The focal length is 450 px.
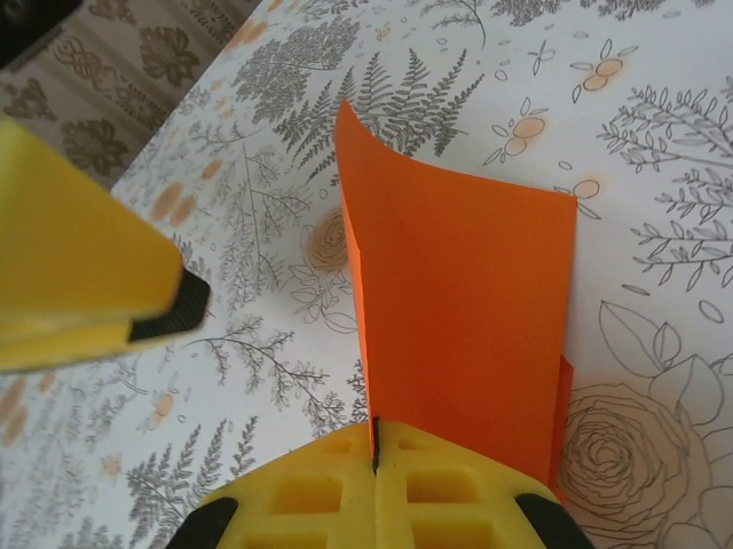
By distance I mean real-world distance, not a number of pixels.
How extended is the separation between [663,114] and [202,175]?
30.9cm

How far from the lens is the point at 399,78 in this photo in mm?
259

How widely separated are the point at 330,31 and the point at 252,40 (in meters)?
0.14

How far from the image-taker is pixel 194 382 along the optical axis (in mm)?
233

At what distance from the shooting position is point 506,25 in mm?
225

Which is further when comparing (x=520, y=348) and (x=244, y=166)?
(x=244, y=166)

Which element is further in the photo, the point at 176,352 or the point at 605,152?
the point at 176,352

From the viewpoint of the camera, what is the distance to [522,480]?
66mm

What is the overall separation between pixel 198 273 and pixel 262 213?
5.8 centimetres

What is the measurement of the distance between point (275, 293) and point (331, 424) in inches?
3.23

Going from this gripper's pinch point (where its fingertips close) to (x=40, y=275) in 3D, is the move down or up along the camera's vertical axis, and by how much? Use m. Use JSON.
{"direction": "up", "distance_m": 0.035}

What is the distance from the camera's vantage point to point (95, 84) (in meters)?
0.50

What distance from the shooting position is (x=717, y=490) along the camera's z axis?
102 millimetres

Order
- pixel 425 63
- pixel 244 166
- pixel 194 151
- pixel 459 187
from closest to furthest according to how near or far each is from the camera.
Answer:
pixel 459 187 < pixel 425 63 < pixel 244 166 < pixel 194 151

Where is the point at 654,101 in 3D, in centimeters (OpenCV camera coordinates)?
(10.2, -6.2, 15.8)

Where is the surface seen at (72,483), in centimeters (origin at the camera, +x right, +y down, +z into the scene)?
(-17.0, 12.0, 25.3)

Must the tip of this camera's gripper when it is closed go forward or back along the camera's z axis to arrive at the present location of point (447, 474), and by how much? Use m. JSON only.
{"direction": "back", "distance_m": 0.023}

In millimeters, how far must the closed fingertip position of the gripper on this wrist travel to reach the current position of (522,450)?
53

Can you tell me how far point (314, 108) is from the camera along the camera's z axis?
0.980ft

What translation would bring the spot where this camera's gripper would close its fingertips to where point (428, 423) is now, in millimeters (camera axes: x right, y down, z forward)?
(14, 3, 23)

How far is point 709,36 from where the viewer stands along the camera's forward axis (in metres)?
0.16

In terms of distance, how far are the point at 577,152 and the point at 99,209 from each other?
15.7 centimetres

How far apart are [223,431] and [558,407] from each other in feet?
0.48

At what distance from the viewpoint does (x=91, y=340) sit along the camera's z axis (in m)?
0.13

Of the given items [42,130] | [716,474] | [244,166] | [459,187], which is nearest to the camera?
[716,474]

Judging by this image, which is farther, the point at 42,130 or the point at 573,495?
the point at 42,130

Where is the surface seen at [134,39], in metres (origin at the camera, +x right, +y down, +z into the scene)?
(-0.269, -0.269, 0.506)
